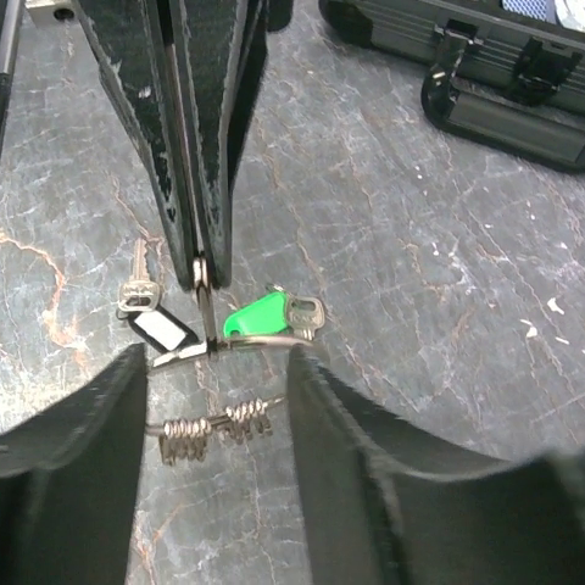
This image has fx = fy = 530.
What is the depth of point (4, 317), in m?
0.31
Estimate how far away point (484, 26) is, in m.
0.35
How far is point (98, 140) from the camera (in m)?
0.38
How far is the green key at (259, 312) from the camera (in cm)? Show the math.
True span ≈ 3.2 cm
Edge pixels: (231, 315), (284, 311)
Span in the image = √((284 − 231)² + (315 − 311)²) = 53 px
Distance = focal length × true span ÷ span in the image = 530 × 3.2 ÷ 53 = 32.0 cm
